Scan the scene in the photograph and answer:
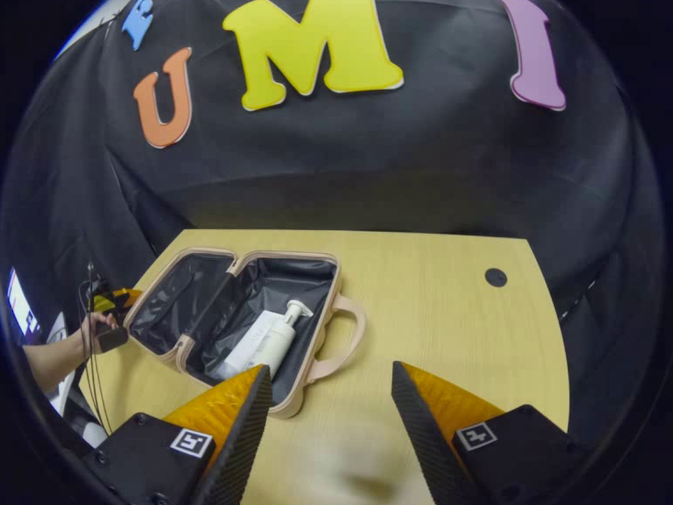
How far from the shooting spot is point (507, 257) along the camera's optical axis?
60.3 centimetres

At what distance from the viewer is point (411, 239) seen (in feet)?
2.34

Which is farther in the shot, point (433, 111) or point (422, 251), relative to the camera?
point (422, 251)

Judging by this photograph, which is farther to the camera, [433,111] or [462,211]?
[462,211]

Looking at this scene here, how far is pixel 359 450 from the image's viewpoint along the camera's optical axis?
32.7cm

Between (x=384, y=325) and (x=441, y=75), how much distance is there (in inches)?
22.56

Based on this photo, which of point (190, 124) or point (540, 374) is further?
point (190, 124)

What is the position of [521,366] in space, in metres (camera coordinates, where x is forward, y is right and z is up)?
(0.383, 0.322, -0.211)

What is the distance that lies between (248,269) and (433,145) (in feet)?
1.65

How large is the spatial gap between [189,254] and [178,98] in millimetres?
510

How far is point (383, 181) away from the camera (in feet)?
2.18

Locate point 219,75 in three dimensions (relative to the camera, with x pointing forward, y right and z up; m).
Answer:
(0.557, -0.281, 0.515)

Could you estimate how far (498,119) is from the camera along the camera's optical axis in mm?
474

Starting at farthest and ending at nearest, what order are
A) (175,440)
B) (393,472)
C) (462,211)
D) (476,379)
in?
1. (462,211)
2. (476,379)
3. (393,472)
4. (175,440)

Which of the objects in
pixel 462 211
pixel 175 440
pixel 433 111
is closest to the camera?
pixel 175 440

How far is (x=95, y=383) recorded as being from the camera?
427 mm

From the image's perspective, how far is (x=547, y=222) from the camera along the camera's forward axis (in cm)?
59.9

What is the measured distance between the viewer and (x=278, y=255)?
59.6 centimetres

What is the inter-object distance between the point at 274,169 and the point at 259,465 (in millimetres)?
733

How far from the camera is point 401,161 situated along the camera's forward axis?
61.5 cm

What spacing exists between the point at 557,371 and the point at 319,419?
1.386 feet

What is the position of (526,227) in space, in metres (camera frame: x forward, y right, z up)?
(0.631, 0.490, 0.084)

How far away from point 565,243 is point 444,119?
504 mm
